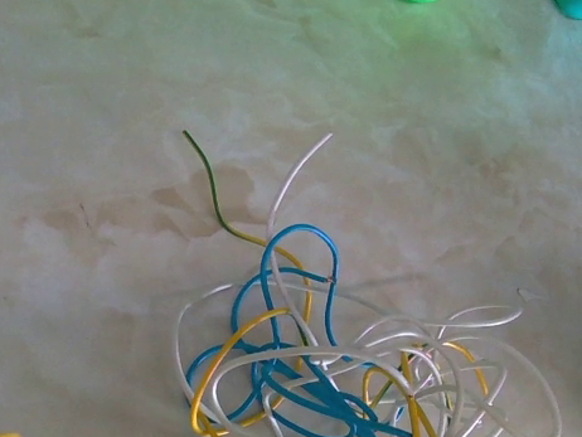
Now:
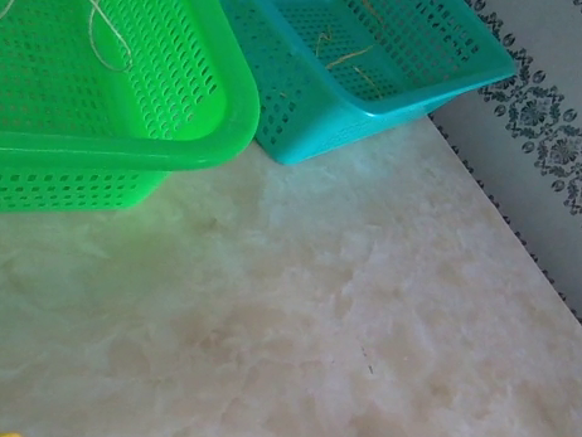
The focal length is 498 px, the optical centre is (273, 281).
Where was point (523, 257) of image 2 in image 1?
out of view
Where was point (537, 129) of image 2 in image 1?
out of view
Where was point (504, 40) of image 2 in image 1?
out of view
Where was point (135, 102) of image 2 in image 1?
out of view
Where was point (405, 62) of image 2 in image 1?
out of view
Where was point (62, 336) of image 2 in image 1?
[351, 108]
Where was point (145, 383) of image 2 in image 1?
[426, 185]
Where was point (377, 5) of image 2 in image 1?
out of view
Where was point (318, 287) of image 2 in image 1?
out of view
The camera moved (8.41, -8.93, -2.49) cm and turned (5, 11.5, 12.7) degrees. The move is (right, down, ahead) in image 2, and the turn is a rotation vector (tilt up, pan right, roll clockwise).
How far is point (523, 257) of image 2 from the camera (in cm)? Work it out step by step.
Same point in image 1: out of view, so can't triangulate
Depth ≈ 56.0 cm
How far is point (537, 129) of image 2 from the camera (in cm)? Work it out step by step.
Same point in image 1: out of view, so can't triangulate
Depth ≈ 59.9 cm
